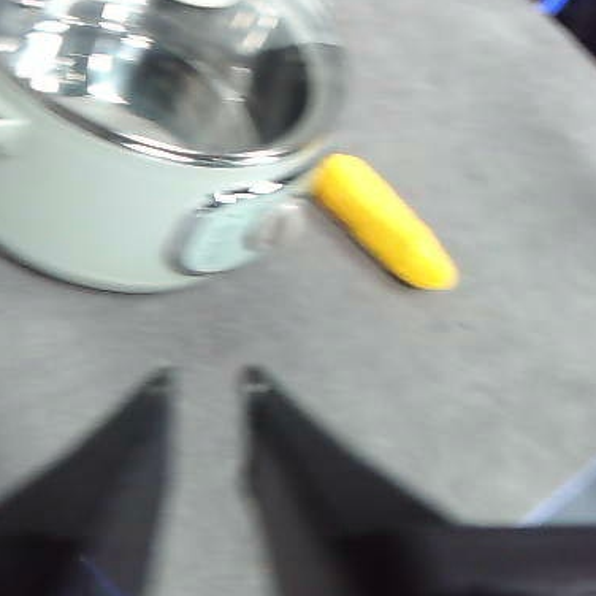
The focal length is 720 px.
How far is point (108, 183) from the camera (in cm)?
35.0
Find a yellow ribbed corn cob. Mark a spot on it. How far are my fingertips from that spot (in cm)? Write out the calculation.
Where the fingertips would meet: at (207, 390), depth: about 13.3 cm
Yellow ribbed corn cob: at (352, 192), depth: about 54.7 cm
Ahead = object depth - fingertip depth = 54.7 - 13.3 = 41.4 cm
Right of the fingertips: about 11.0 cm
Down from the fingertips: about -6.7 cm
Straight-line distance = sqrt(ahead^2 + right^2 + down^2) = sqrt(41.4^2 + 11.0^2 + (-6.7)^2) = 43.4 cm
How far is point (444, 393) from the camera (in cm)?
49.8
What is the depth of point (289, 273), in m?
0.516
